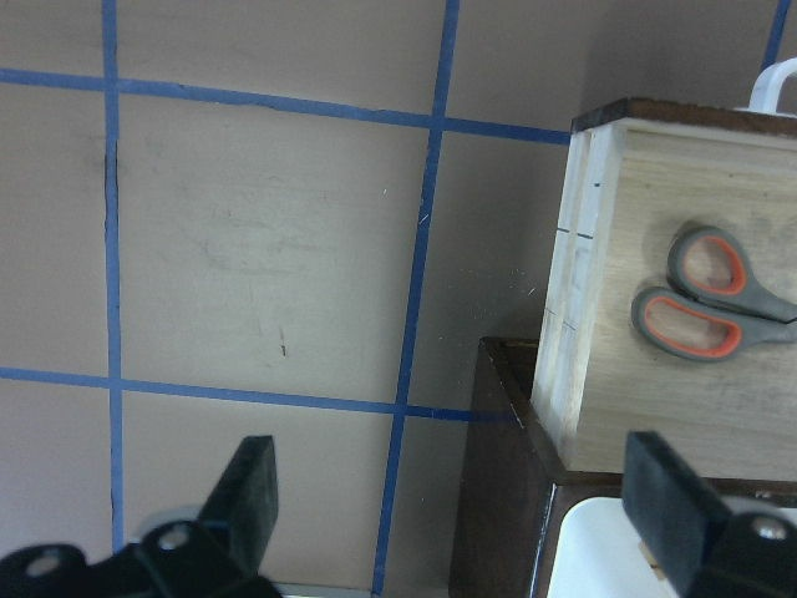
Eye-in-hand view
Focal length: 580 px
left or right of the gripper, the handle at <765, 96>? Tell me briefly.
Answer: I'm going with right.
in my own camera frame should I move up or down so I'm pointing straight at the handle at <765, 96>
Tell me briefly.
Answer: It has to go up to point at the handle at <765, 96>.
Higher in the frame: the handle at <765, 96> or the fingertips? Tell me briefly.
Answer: In the frame, the handle at <765, 96> appears higher than the fingertips.
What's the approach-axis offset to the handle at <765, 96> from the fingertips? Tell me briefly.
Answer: That'd be 0.166 m.
